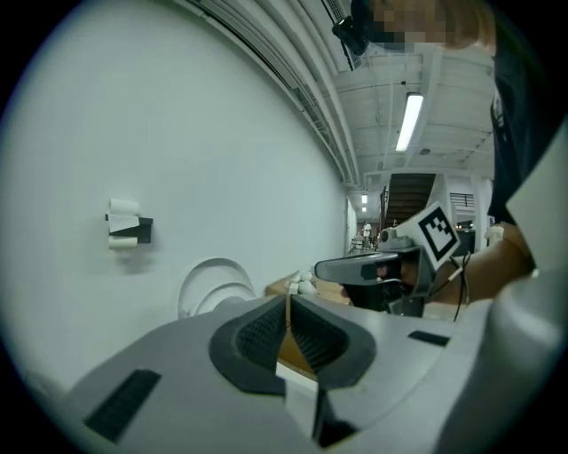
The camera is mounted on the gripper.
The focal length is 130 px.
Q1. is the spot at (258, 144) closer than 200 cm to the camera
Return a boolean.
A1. true

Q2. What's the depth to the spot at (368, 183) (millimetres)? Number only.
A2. 3430

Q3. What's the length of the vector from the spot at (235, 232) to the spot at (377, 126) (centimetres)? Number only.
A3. 264.7

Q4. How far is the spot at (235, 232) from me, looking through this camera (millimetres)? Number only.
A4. 762

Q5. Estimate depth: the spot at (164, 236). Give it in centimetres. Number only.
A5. 44.6

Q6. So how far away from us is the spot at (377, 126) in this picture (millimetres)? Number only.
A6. 1649

